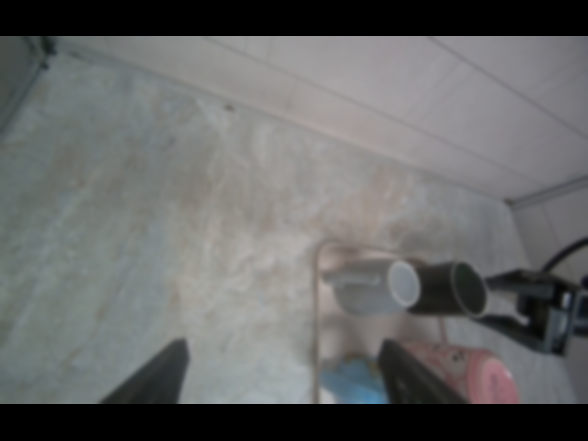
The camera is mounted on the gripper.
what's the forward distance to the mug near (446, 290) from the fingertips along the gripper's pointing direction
About 17.8 centimeters.
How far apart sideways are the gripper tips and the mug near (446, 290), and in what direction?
25.1 centimeters to the right.
